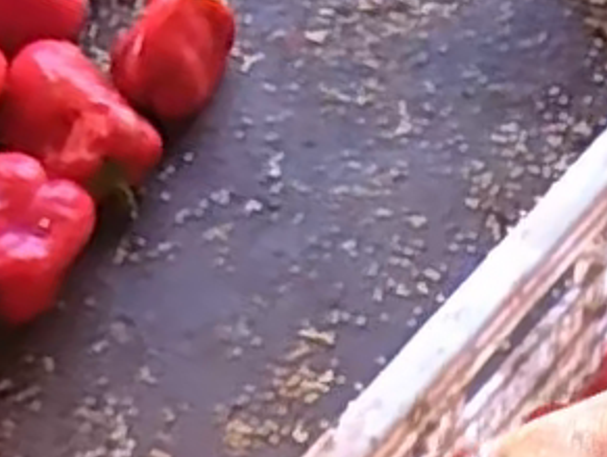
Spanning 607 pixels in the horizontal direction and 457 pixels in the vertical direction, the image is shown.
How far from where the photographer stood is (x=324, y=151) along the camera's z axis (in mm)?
881

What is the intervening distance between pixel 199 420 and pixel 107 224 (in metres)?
0.146

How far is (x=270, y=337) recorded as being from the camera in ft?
2.665

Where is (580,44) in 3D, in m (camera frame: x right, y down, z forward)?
(0.190, -0.125, 0.908)

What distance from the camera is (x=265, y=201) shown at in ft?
2.836

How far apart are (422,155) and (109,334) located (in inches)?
8.84

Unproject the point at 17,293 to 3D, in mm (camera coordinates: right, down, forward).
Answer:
(-162, 36, 792)

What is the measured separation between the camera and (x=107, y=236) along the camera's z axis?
33.55 inches

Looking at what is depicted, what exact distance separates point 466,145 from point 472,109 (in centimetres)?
2.8

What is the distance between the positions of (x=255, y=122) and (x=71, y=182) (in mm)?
141

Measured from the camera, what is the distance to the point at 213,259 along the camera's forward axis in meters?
0.843

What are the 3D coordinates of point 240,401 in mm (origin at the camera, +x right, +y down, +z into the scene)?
(-35, 99, 793)

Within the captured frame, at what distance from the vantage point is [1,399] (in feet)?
2.640

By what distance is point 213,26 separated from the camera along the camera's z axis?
88.7 centimetres

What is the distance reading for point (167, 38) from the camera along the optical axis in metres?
0.863

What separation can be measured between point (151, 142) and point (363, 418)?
1.372ft

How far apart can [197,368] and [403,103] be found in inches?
8.80

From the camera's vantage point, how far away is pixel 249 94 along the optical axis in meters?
0.910
